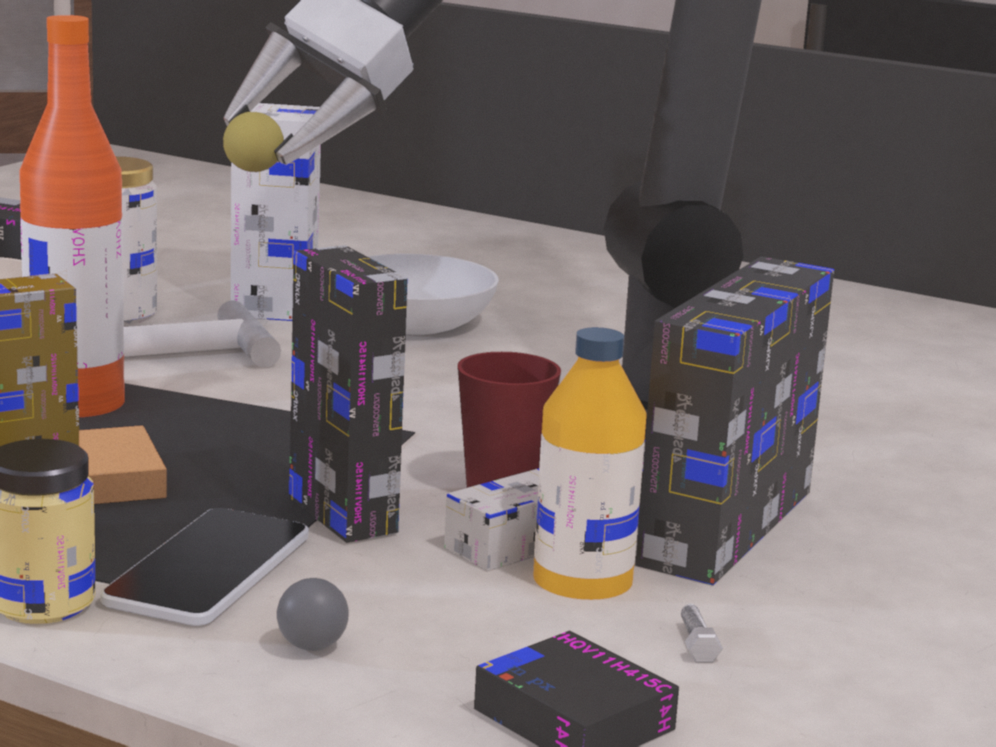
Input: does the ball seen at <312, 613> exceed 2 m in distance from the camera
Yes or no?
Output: No.
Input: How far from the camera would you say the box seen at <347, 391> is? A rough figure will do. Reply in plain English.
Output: Around 1.3 m.
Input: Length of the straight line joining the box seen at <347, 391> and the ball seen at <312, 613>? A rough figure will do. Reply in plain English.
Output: It's about 0.2 m.
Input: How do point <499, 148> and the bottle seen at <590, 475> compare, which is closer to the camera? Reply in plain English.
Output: The bottle seen at <590, 475> is closer.
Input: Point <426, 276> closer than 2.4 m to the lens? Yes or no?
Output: Yes.
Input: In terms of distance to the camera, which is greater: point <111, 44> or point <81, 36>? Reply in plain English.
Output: point <111, 44>
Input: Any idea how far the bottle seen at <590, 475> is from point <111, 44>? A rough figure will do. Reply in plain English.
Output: That's roughly 1.4 m.
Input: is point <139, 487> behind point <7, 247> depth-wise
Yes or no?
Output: No.
